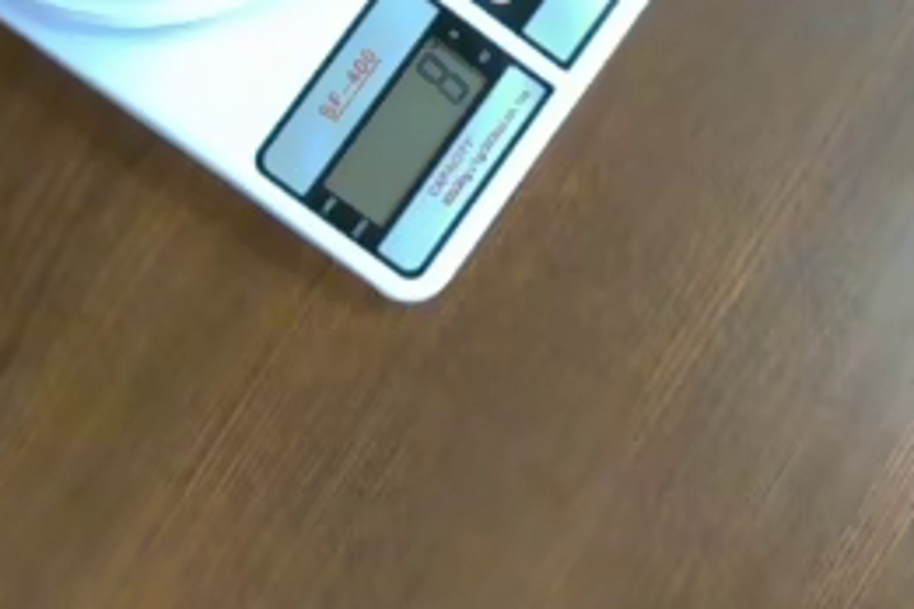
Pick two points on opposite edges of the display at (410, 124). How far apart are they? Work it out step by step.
Actual size ≈ 5.1 cm
Edge pixels: (352, 204), (460, 57)
Apparent size = √((460 - 352)² + (204 - 57)²) = 182 px
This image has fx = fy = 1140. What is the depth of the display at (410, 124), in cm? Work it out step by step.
Distance = focal length × actual size / apparent size = 1140 × 5.1 / 182 = 31.9 cm
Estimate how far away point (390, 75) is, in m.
0.313
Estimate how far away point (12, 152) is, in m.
0.331
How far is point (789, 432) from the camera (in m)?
0.326
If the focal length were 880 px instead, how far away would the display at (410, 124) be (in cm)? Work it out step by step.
Distance = focal length × actual size / apparent size = 880 × 5.1 / 182 = 24.7 cm
